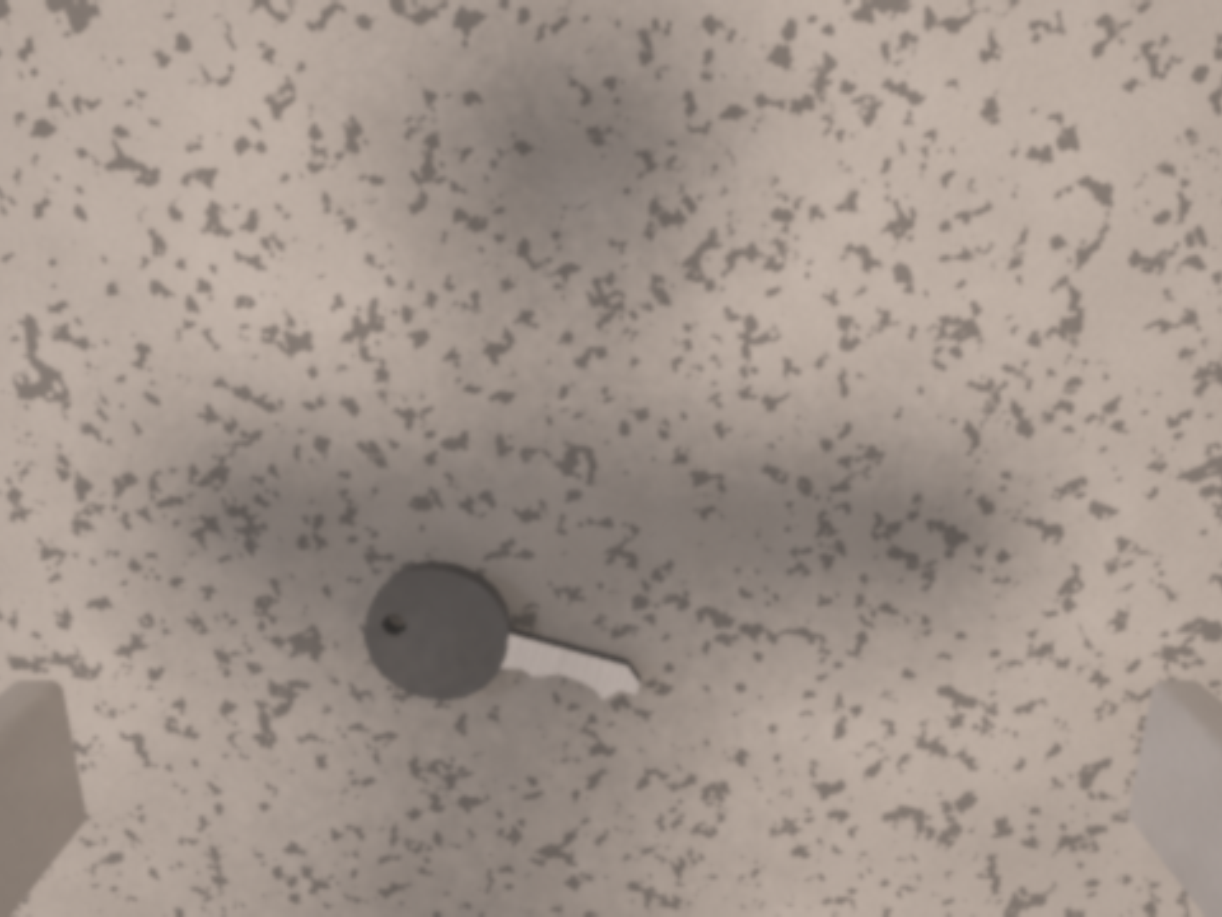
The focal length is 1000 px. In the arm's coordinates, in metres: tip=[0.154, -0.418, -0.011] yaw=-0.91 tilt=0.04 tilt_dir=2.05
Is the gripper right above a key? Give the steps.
Key: pixel (469, 638)
Going straight down, the gripper lands at: (635, 488)
Offset right in the picture ≈ -0.027 m
Offset up in the picture ≈ -0.026 m
Picture right, in the arm's axes = (cos(yaw), sin(yaw)) = (cos(-0.91), sin(-0.91)) = (0.614, -0.790)
Picture up, in the arm's axes = (-sin(yaw), cos(yaw)) = (0.790, 0.614)
Move = offset right × picture right + offset up × picture up = -0.027 × (0.614, -0.790) + (-0.026) × (0.790, 0.614) = (-0.037, 0.005) m
Target = tip + move = (0.154, -0.418) + (-0.037, 0.005) = (0.117, -0.413) m
Length of the move = √((-0.037)² + 0.005²) = 0.037 m
Lined up (within 0.02 m)? 0.037 ≥ 0.02, so no
